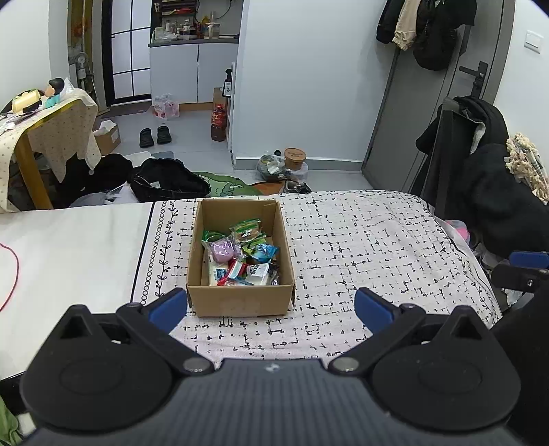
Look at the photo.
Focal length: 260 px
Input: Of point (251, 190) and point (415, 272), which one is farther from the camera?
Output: Point (251, 190).
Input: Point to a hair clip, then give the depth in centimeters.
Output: There isn't a hair clip in this view.
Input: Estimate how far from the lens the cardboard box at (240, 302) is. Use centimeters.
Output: Around 37 cm.
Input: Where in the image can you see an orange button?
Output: I don't see any orange button in this image.
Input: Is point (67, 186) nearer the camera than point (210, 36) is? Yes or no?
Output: Yes.
